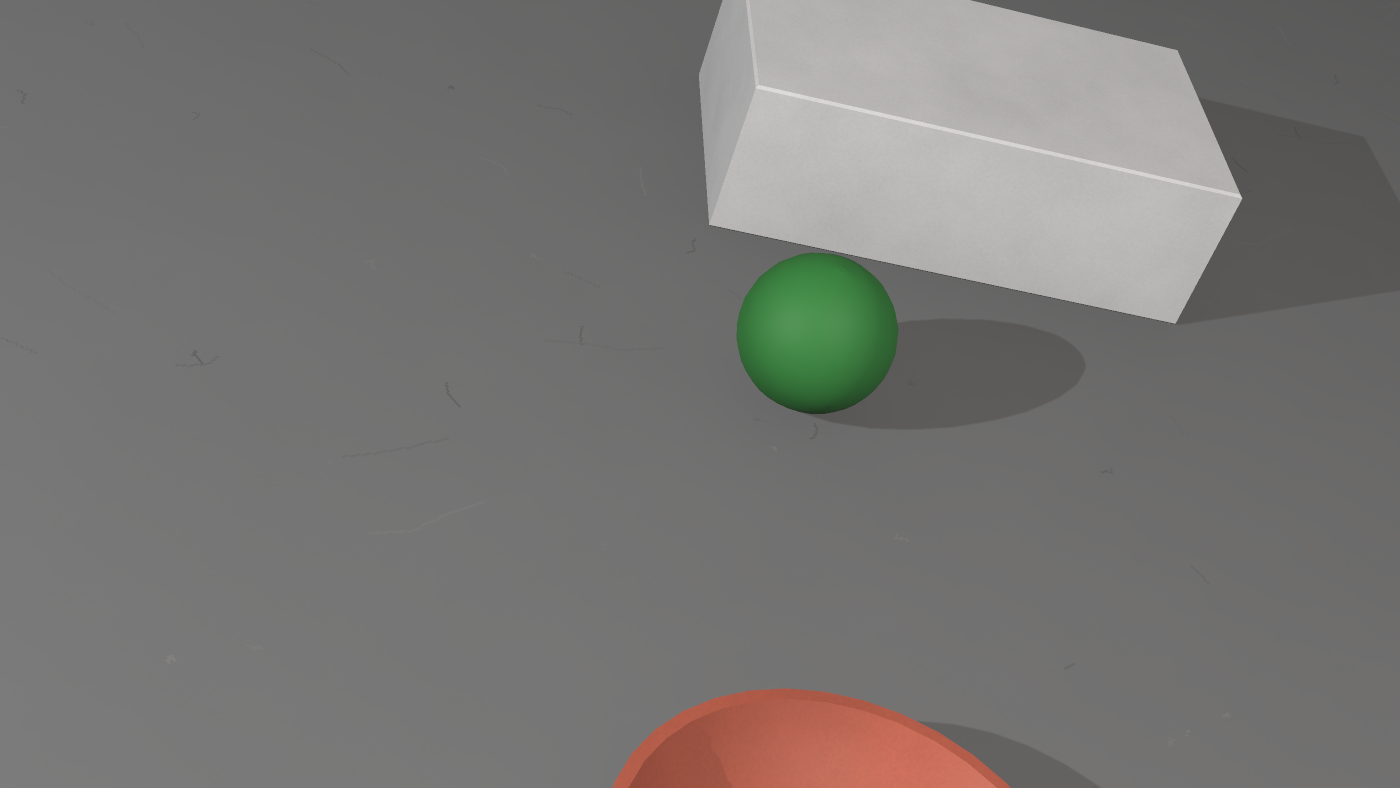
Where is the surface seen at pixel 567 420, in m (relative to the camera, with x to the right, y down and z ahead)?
(-0.034, 0.007, 0.513)

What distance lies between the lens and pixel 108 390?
475 millimetres

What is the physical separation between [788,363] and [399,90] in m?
0.169

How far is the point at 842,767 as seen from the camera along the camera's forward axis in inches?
17.05

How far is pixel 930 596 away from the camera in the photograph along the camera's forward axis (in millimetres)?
499

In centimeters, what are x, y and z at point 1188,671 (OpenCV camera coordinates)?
(12.2, 7.0, 50.5)

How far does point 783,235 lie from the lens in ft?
1.976

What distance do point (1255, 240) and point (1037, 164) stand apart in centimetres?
13.3

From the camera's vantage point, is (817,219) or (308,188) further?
(817,219)

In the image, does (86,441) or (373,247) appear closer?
(86,441)

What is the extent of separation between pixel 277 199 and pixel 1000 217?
8.32 inches

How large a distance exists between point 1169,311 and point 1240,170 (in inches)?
4.80

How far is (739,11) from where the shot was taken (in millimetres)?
616

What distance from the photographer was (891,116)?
0.578 metres

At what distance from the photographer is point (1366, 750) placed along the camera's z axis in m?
0.500

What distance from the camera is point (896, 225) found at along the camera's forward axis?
60.1 cm

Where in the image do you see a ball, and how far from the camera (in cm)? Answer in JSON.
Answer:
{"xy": [817, 333], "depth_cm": 51.3}

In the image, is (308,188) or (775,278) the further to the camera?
(308,188)
